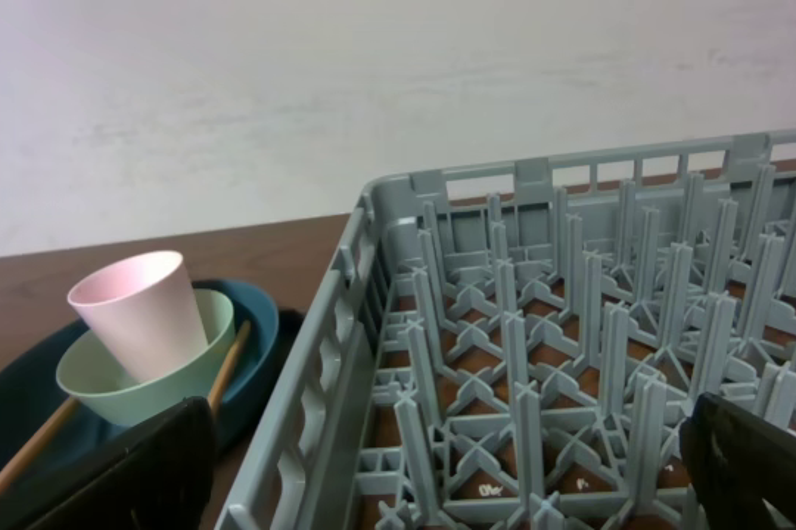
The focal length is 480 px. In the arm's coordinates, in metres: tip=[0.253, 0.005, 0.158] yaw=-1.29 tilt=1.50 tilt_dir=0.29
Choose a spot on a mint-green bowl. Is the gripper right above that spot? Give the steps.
Mint-green bowl: pixel (95, 380)
Where the gripper would land: below the image
Gap right in the image ~ -0.269 m
Gap up in the image ~ 0.186 m
Image right, in the arm's axes = (cos(yaw), sin(yaw)) = (cos(-1.29), sin(-1.29)) = (0.277, -0.961)
Image up, in the arm's axes = (-sin(yaw), cos(yaw)) = (0.961, 0.277)
Move = gap right * image right + gap up * image up = -0.269 * (0.277, -0.961) + 0.186 * (0.961, 0.277) = (0.104, 0.310) m
New position = tip + move = (0.253, 0.005) + (0.104, 0.310) = (0.357, 0.315) m
Length of the move = sqrt(0.104**2 + 0.310**2) = 0.327 m
Lined up (within 0.02 m)? 0.327 >= 0.02, so no
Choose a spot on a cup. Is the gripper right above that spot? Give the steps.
Cup: pixel (133, 302)
Where the gripper would land: below the image
Gap right in the image ~ -0.218 m
Gap up in the image ~ 0.194 m
Image right, in the arm's axes = (cos(yaw), sin(yaw)) = (cos(-1.29), sin(-1.29)) = (0.277, -0.961)
Image up, in the arm's axes = (-sin(yaw), cos(yaw)) = (0.961, 0.277)
Move = gap right * image right + gap up * image up = -0.218 * (0.277, -0.961) + 0.194 * (0.961, 0.277) = (0.126, 0.263) m
New position = tip + move = (0.253, 0.005) + (0.126, 0.263) = (0.379, 0.268) m
Length of the move = sqrt(0.126**2 + 0.263**2) = 0.292 m
Lined up (within 0.02 m)? 0.292 >= 0.02, so no
